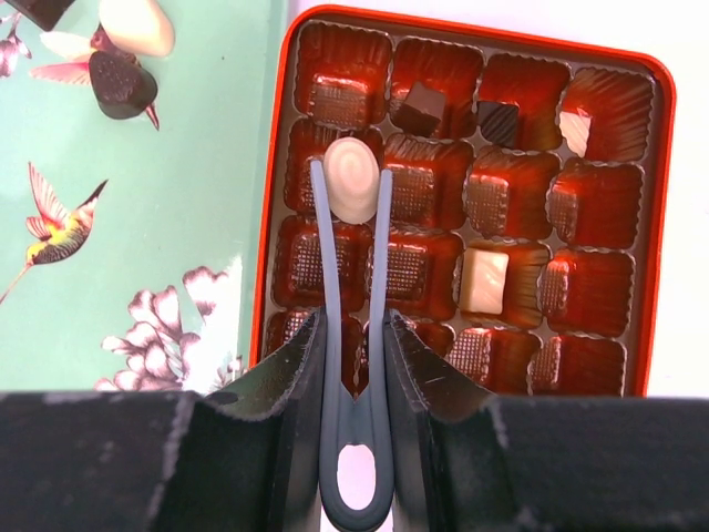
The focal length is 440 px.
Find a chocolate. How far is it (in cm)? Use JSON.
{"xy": [124, 88], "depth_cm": 21.0}
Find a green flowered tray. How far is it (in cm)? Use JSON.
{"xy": [131, 298], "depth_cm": 22.8}
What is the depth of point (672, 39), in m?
0.262
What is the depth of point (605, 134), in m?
0.215
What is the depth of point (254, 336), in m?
0.183
